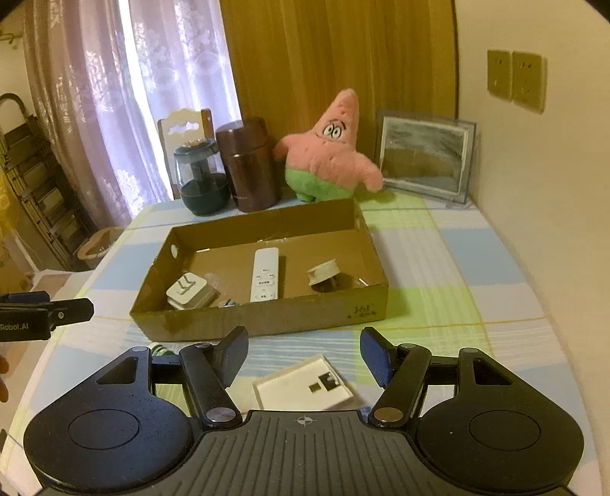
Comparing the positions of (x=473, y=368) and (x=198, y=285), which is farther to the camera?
(x=198, y=285)

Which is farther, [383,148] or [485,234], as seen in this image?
[383,148]

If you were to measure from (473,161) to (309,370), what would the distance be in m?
0.529

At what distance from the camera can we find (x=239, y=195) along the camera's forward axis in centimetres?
59.8

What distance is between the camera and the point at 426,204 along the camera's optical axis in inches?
21.33

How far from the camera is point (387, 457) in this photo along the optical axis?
44 millimetres

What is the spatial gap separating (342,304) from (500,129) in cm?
41.6

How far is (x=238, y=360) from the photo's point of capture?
114mm

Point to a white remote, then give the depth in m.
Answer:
(264,274), 0.421 m

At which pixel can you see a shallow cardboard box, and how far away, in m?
(266, 324), 0.340 m

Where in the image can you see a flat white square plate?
[302, 385]

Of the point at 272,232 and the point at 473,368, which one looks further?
the point at 272,232

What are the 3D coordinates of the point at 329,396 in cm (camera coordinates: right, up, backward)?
(2.5, -12.9, -25.7)

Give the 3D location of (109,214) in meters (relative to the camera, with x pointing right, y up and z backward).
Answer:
(-1.432, 0.363, -1.738)

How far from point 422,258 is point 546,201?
0.221 m

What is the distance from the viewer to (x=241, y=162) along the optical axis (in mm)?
543

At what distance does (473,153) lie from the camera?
461 millimetres

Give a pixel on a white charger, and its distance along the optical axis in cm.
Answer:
[189,292], 39.6 cm

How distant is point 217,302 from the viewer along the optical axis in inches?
16.29

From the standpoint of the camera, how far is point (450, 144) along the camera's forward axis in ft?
1.588

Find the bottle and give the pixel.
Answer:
(159, 348)

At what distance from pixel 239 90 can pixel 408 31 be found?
0.394m
